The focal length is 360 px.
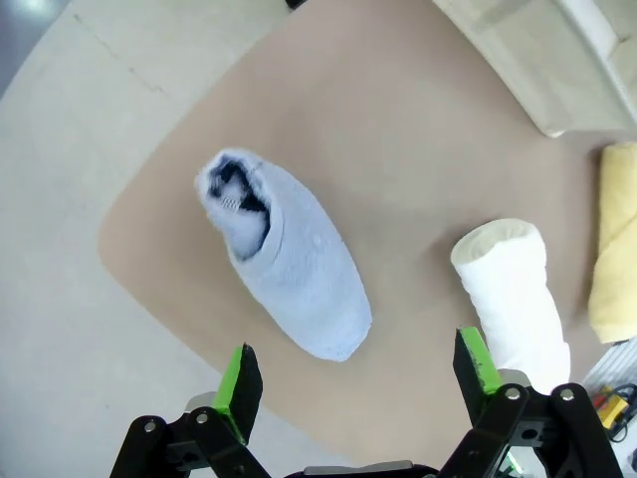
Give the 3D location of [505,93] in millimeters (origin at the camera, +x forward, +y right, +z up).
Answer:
(307, 190, 150)

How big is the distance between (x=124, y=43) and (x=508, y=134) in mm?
1284

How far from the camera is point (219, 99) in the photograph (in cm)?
30.1

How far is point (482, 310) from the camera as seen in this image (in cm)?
29.2

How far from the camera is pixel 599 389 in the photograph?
1.926 feet

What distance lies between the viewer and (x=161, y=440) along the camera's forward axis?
8.6 centimetres

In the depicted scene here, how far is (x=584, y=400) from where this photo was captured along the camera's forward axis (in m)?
0.072

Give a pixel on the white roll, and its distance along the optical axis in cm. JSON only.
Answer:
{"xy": [513, 289], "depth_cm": 27.3}

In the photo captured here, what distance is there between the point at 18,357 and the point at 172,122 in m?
1.462

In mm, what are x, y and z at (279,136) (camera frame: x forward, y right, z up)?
(312, -33, 94)

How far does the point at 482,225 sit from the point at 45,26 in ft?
5.526

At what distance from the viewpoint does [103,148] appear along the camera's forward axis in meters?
1.115

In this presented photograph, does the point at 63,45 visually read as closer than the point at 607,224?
No

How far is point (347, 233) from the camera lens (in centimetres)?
33.4

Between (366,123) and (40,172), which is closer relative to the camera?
(366,123)

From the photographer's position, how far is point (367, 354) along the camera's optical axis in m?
0.366

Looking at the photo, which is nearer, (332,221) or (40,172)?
(332,221)

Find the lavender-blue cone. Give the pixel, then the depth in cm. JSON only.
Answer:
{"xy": [290, 259], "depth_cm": 16.0}

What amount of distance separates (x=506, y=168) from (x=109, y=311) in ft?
4.704
